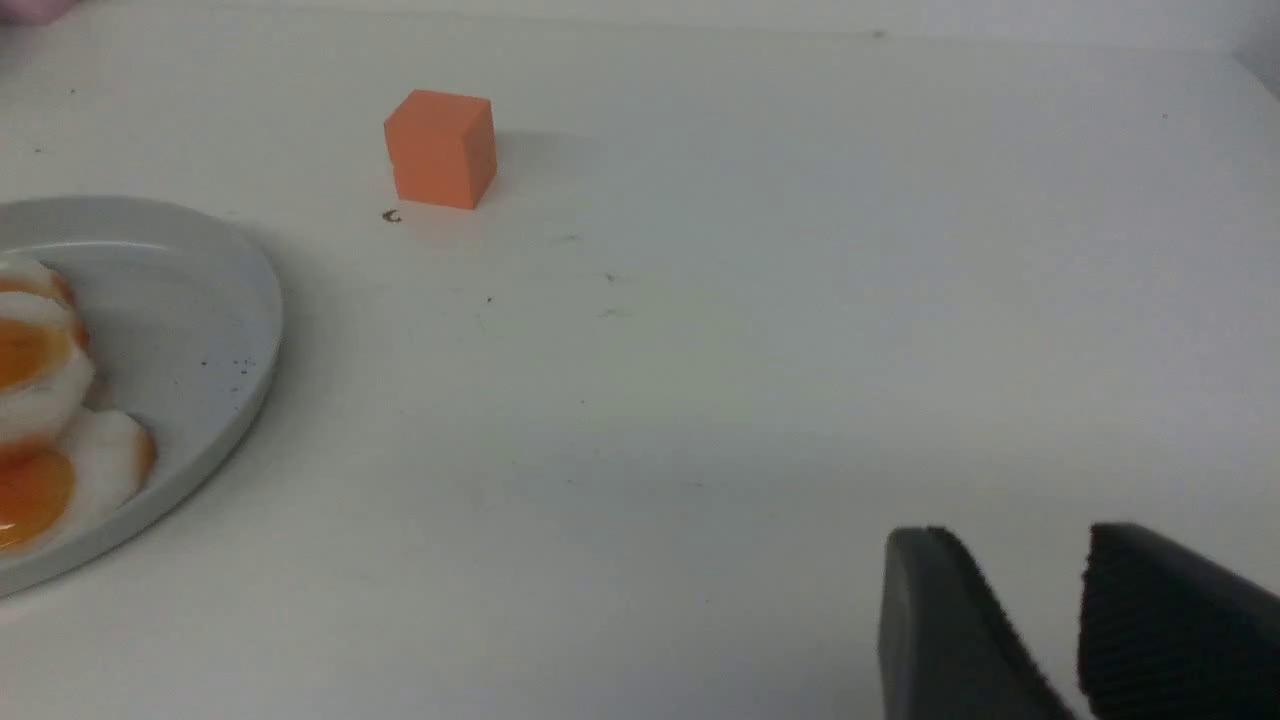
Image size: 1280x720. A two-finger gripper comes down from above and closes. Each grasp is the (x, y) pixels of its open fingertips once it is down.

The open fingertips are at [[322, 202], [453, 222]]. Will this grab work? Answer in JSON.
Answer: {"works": false, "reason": "misses"}

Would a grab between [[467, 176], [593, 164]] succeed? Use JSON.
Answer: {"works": false, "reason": "finger_hits_object"}

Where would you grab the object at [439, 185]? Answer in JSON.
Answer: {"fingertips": [[384, 158], [507, 178]]}

